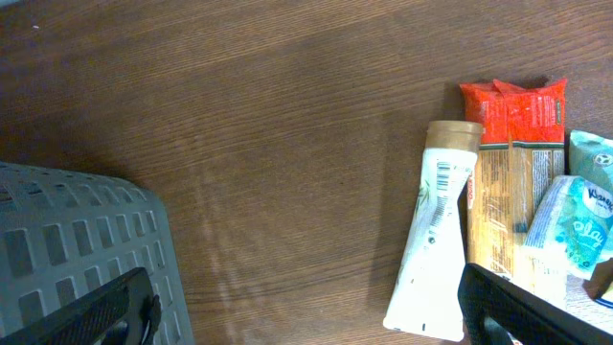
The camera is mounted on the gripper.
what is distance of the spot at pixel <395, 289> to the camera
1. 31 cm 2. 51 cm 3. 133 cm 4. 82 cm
1
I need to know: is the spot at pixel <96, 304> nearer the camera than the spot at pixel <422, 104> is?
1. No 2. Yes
2
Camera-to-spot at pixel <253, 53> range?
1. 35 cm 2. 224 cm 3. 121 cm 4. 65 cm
1
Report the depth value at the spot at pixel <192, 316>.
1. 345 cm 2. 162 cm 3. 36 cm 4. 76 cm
3
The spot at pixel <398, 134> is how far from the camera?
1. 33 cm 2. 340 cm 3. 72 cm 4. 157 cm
1
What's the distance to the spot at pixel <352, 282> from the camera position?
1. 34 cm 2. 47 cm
1
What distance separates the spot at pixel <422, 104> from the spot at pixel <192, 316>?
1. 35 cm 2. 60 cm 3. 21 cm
1
